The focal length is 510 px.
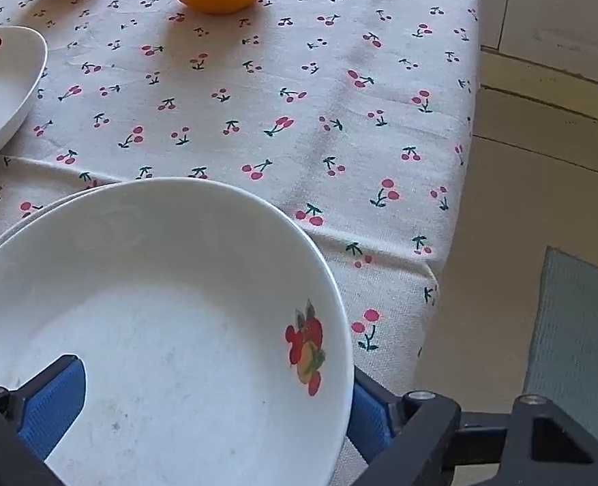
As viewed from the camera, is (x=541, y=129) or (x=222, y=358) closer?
(x=222, y=358)

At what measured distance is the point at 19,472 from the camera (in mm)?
58

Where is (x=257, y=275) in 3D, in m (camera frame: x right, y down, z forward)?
(-0.013, 0.010, 0.157)

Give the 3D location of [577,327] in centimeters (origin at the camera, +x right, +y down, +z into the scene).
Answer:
(48.0, 13.7, 76.1)

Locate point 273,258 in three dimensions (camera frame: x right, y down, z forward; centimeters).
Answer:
(-0.8, 0.5, 15.4)

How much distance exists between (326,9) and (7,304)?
0.297m

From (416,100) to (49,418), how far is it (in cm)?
26.1

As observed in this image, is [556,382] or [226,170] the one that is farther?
[556,382]

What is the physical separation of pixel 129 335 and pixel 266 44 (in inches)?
9.18

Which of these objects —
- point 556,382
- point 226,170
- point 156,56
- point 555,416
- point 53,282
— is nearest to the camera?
point 555,416

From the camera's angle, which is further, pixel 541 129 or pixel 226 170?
pixel 541 129

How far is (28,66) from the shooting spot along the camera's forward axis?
307 mm

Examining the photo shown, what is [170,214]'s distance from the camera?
171mm

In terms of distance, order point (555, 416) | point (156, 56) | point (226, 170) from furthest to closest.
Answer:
point (156, 56) → point (226, 170) → point (555, 416)

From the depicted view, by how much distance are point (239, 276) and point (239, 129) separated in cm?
14.3

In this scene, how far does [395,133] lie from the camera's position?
0.277m

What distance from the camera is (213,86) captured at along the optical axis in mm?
304

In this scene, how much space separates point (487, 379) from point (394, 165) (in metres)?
0.590

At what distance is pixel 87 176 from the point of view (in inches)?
10.31

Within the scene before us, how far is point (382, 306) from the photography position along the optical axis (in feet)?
0.715

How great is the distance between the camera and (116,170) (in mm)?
269

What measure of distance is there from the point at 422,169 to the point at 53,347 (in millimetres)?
197

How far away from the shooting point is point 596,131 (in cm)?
99.8
